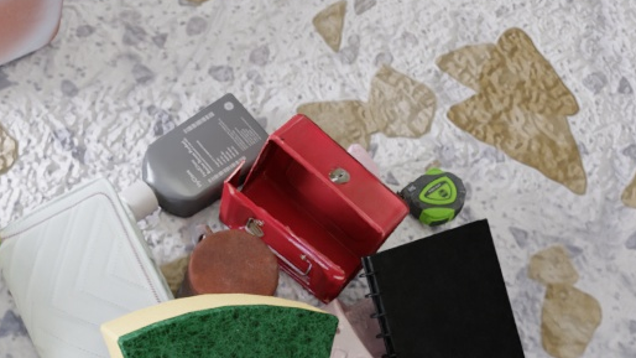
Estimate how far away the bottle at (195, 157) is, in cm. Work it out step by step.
Endpoints: (129, 207), (258, 122)
Real size: about 16.2 cm
Size in pixels = sqrt((258 - 129)^2 + (207 - 122)^2) = 154 px
Focal length: about 1140 px
Depth = focal length * real size / size in pixels = 1140 * 16.2 / 154 = 119.9 cm
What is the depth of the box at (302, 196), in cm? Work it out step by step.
Endpoints: (236, 171), (357, 273)
Real size: about 16.1 cm
Size in pixels = sqrt((357 - 236)^2 + (273 - 171)^2) = 158 px
Depth = focal length * real size / size in pixels = 1140 * 16.1 / 158 = 116.2 cm
